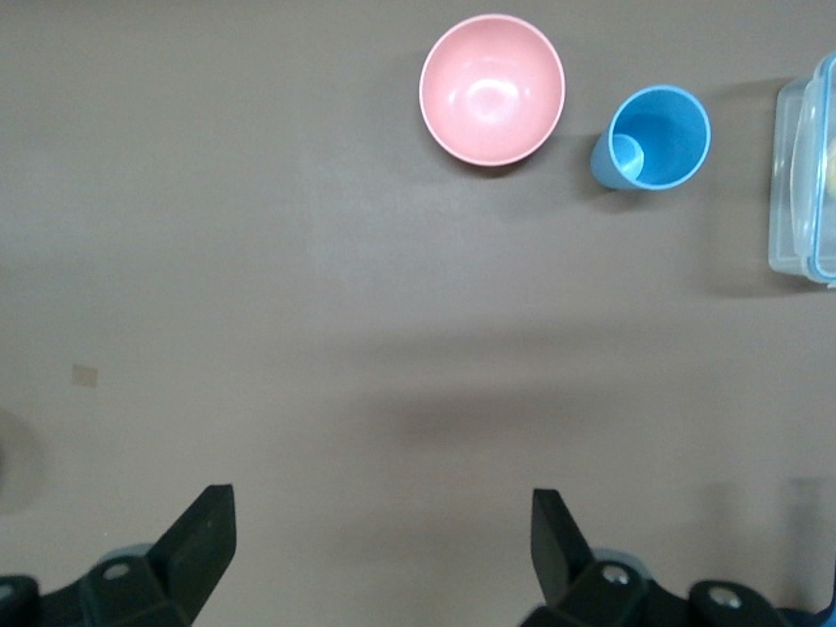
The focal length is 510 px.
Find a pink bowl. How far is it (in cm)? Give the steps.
Position in the image: (491, 90)
Edge pixels: (419, 90), (563, 90)
Apparent span = 563 − 419 = 144 px
Physical span ≈ 13.6 cm
Depth = focal length × physical span / apparent span = 510 × 13.6 / 144 = 48.2 cm
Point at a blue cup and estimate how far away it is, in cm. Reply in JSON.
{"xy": [655, 144], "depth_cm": 48.9}
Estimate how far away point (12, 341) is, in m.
0.578
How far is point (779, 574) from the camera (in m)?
0.565
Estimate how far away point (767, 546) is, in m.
0.561
